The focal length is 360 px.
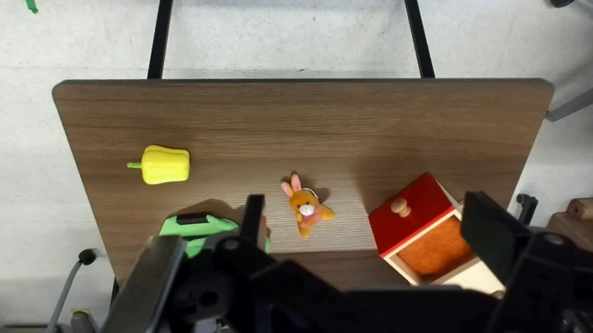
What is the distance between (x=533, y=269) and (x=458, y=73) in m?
1.169

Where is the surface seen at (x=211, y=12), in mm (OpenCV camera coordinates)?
(-241, -440, 1046)

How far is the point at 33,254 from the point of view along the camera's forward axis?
1596 millimetres

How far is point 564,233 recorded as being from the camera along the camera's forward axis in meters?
1.410

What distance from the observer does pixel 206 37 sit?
3.555 ft

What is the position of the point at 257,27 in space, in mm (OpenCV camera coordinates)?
(-113, -407, 1070)

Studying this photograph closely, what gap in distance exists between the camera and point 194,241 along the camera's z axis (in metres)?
0.558

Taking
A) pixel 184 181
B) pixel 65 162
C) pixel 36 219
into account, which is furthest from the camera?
pixel 36 219

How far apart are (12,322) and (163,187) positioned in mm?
1953

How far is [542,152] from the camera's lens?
1.318 m

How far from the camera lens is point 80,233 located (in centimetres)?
154.2

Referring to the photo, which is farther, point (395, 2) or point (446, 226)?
point (395, 2)

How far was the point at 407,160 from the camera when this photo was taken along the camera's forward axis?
20.02 inches

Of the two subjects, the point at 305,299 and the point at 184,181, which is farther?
the point at 184,181

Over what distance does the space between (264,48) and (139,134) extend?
70.8cm

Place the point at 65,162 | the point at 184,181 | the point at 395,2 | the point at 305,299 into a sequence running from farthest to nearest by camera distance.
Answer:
the point at 65,162 → the point at 395,2 → the point at 184,181 → the point at 305,299

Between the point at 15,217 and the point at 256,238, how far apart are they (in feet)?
5.793

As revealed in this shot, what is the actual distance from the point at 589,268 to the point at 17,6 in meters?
1.399

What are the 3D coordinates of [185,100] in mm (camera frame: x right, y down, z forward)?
(-137, -82, 453)

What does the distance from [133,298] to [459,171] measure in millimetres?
515

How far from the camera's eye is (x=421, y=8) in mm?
1017

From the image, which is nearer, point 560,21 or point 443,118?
point 443,118

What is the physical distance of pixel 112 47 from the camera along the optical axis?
3.717 feet
